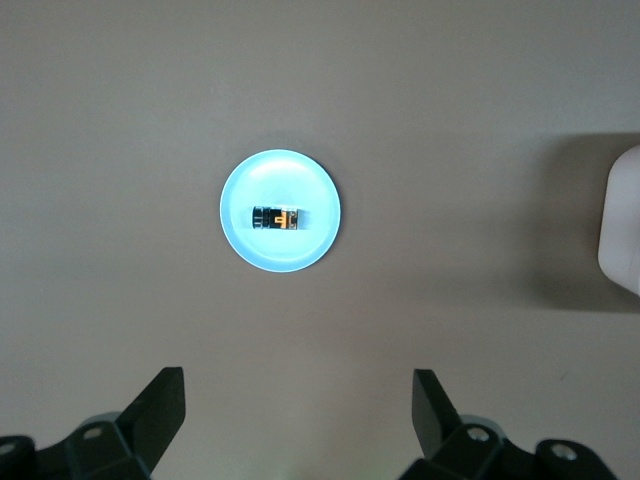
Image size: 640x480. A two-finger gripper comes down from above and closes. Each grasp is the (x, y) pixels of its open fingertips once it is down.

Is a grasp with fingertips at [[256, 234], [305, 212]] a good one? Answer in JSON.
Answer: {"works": true}

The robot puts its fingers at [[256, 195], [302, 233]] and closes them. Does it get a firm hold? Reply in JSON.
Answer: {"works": true}

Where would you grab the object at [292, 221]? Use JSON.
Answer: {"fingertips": [[278, 200], [278, 233]]}

